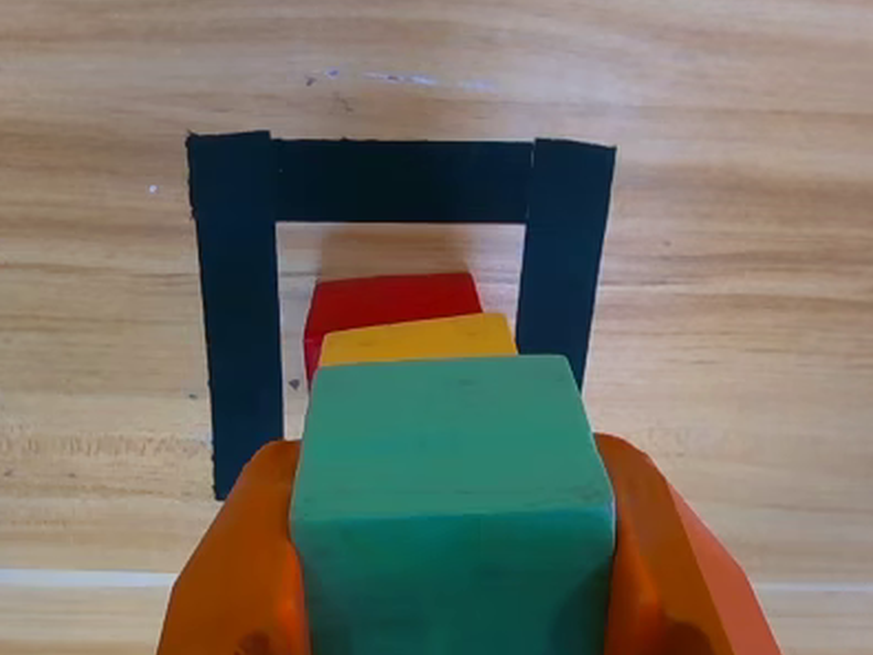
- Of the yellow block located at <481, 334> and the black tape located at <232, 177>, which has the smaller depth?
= yellow block
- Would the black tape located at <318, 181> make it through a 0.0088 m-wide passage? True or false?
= False
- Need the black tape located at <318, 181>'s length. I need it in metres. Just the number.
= 0.06
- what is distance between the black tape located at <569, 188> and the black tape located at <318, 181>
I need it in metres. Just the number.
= 0.06
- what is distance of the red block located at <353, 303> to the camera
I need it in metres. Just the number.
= 0.21
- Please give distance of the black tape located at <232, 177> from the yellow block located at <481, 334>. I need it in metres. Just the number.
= 0.08
